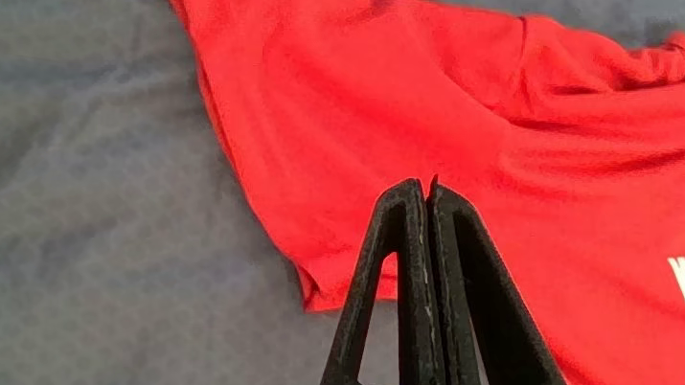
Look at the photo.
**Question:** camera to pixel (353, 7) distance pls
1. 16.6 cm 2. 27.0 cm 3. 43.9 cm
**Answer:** 2

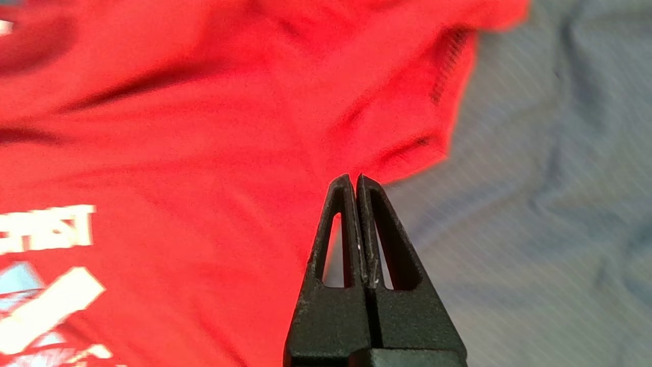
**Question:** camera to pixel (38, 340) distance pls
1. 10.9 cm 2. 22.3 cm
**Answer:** 2

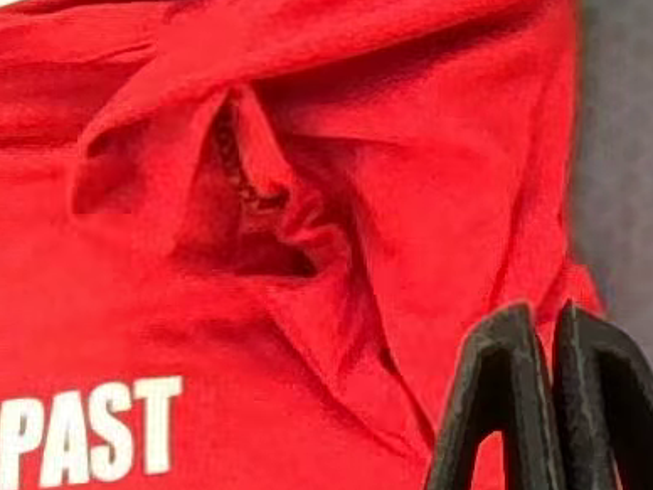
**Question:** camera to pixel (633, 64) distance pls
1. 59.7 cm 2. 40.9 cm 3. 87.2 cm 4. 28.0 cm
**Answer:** 4

